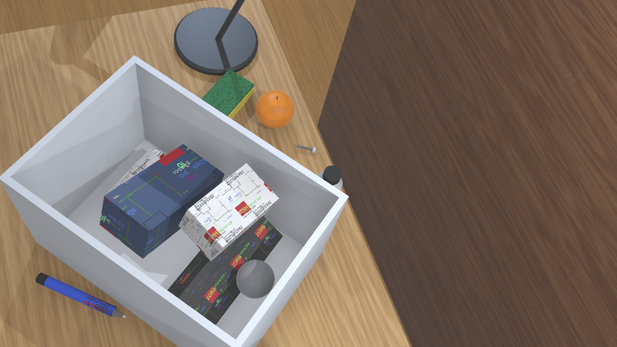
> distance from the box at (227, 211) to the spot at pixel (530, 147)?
Approx. 19.7 inches
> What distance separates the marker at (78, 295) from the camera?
Approx. 37.6 inches
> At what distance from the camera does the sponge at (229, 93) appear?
Approx. 45.2 inches
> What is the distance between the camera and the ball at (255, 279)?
Approx. 35.5 inches
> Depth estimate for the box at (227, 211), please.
Approx. 34.7 inches
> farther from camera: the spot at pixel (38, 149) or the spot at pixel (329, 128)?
The spot at pixel (329, 128)
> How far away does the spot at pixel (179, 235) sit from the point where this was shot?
Approx. 40.9 inches
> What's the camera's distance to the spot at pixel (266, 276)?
Approx. 35.8 inches
